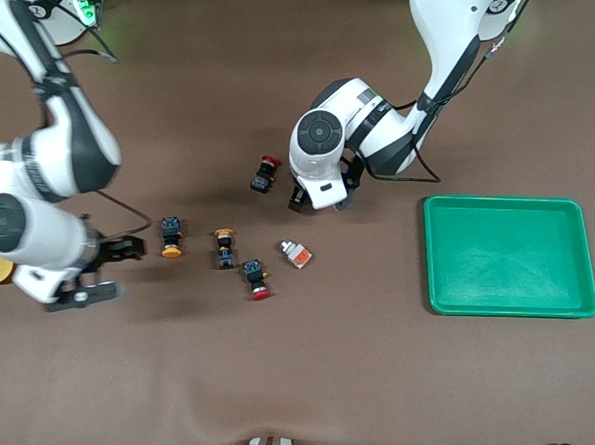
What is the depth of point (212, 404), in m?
0.982
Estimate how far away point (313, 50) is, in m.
1.255
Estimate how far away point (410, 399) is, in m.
0.982
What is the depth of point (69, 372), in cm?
100.9
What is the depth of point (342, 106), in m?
0.795
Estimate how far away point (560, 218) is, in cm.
110.4
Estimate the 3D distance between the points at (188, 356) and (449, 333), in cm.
52.4
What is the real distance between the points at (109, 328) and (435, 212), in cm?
72.8
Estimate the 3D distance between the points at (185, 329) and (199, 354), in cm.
5.8
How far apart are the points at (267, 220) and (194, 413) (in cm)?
41.2
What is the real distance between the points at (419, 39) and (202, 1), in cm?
55.6
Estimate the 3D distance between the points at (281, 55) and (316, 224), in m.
0.438
